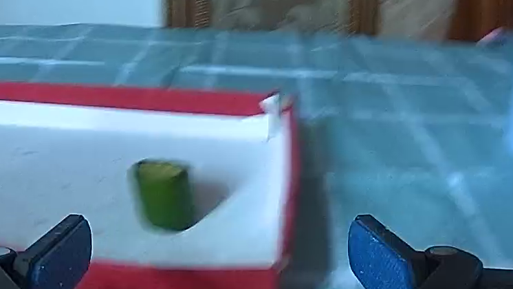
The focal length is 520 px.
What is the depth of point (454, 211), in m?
0.286
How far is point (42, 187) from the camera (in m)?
0.300
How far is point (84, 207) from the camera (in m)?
0.284
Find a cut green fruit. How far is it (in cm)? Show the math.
Position in the image: (162, 184)
Opposite edges: (157, 160), (171, 230)
Apparent span = √((171 - 157)² + (230 - 160)²) = 71 px
Real span ≈ 3.8 cm
Depth = focal length · real span / apparent span = 520 · 3.8 / 71 = 27.8 cm
